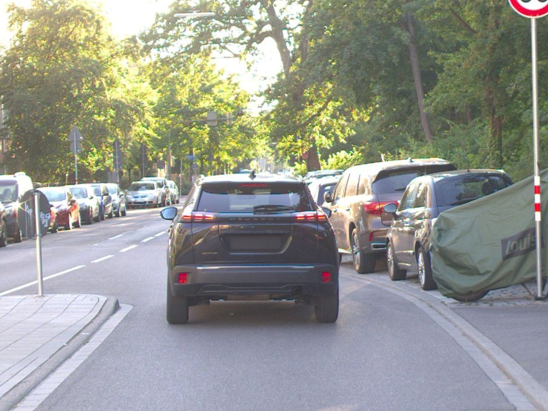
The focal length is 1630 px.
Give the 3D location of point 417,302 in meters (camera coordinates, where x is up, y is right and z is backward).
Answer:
(-1.17, 1.75, -19.74)

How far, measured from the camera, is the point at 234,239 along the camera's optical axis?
1585 cm

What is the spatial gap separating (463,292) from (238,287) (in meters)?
3.91

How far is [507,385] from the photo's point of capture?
12.2 meters

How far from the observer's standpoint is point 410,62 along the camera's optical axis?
47.0m

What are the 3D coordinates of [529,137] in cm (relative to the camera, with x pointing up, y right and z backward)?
(144, 542, -3445)

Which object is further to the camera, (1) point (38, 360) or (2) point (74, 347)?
(2) point (74, 347)

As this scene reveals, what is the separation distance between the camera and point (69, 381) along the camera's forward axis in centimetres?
1250

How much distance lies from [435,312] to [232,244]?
3343mm

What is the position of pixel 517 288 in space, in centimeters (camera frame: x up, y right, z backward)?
(-93, 277, -1847)

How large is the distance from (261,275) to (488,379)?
3711 mm

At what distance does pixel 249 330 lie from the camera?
53.6ft

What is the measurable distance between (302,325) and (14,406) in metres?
6.33

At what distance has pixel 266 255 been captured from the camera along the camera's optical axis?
1578cm

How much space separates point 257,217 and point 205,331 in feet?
4.22

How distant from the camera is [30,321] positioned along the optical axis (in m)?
17.4

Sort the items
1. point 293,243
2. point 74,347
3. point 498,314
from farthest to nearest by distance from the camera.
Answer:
point 498,314 > point 293,243 > point 74,347

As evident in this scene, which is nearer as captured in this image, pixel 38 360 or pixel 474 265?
pixel 38 360

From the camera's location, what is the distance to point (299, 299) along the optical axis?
52.2 ft

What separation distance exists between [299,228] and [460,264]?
351 cm

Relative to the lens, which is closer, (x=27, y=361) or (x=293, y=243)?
(x=27, y=361)

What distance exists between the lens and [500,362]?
44.9ft

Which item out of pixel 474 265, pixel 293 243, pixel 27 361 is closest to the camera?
pixel 27 361
